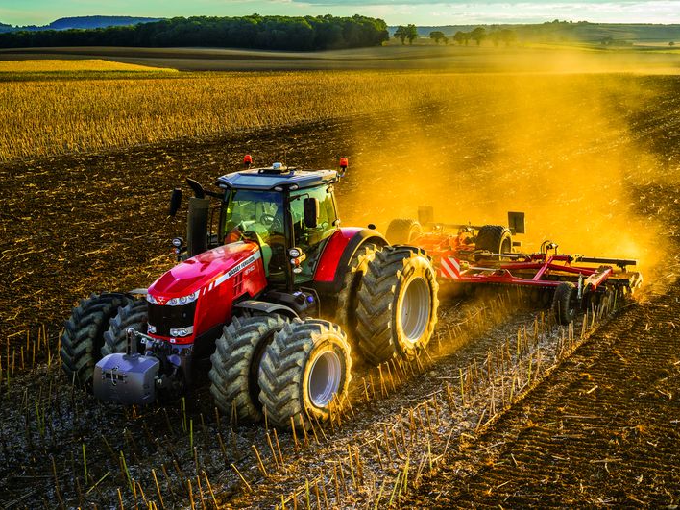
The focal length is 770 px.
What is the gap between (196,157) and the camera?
963 inches

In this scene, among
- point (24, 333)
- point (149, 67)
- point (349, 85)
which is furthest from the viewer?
point (149, 67)

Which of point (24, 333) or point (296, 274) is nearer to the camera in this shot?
point (296, 274)

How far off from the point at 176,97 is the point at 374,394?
3239 centimetres

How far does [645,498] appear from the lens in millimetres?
6295

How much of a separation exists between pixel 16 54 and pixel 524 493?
84.2m

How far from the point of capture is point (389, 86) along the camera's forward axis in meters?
45.6

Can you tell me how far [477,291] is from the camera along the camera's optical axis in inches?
461

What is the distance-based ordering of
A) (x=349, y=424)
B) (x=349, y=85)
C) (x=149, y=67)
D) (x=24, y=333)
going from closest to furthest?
1. (x=349, y=424)
2. (x=24, y=333)
3. (x=349, y=85)
4. (x=149, y=67)

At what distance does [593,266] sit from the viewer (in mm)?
13503

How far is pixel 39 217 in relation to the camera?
17.2m

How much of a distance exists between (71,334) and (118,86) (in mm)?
36460

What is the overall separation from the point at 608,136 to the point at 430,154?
295 inches

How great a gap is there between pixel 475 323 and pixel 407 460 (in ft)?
13.9

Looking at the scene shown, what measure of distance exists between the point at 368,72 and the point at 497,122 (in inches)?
1224

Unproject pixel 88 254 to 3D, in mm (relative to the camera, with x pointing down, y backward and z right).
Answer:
(-18, -14407, -4684)

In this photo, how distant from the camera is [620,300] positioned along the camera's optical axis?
11.2m

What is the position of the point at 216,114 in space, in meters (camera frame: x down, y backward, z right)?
(-5.99, -32.96, -5.27)

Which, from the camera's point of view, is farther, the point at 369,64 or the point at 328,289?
the point at 369,64

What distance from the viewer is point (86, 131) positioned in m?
28.0

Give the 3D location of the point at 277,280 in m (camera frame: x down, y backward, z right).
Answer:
(0.28, -8.46, -0.69)

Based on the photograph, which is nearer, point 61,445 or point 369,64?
point 61,445

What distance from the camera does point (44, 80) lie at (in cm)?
4630
